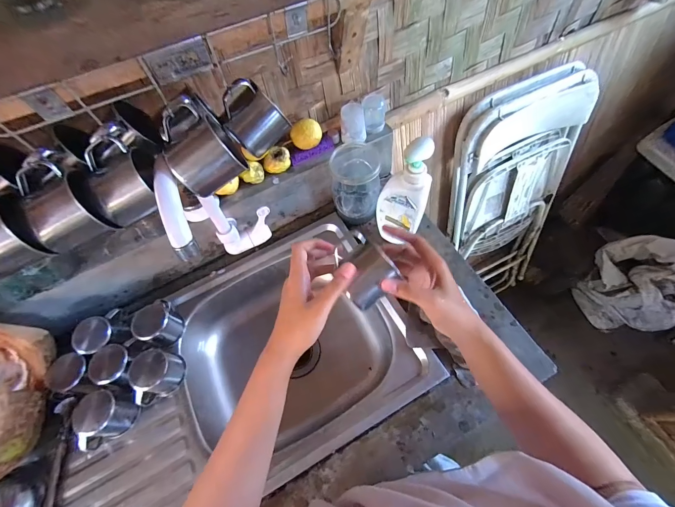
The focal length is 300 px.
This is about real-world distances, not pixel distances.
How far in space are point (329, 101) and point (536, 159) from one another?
655 mm

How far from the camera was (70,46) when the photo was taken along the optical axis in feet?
0.91

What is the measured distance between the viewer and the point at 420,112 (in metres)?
0.71

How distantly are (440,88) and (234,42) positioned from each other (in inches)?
22.53

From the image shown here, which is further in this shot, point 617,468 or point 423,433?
point 423,433

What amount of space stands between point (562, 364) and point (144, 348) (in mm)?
1669

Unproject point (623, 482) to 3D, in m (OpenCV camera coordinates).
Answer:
(0.282, 0.226, 0.293)

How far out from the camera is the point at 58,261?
0.51 metres

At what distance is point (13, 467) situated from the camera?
1.500 feet

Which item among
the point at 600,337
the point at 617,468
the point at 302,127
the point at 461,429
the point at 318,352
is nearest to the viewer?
the point at 617,468

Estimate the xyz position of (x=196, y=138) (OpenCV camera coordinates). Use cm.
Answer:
(-15.3, -12.4, 32.2)

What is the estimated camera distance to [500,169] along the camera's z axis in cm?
86.4

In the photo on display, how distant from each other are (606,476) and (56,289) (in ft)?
2.69

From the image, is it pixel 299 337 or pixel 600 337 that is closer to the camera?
pixel 299 337

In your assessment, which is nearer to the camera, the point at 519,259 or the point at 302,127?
the point at 302,127

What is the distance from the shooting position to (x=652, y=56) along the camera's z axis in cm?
103.9

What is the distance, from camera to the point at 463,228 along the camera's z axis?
3.202 ft

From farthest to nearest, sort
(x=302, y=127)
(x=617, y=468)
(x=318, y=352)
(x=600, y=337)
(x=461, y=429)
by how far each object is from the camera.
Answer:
(x=600, y=337) > (x=318, y=352) > (x=302, y=127) > (x=461, y=429) > (x=617, y=468)

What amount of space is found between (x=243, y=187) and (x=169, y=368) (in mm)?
360

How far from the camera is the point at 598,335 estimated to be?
130.7cm

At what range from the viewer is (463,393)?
49.0 centimetres

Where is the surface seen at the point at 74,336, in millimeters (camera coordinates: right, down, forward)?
(-468, 149, 530)

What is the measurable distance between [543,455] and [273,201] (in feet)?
1.86
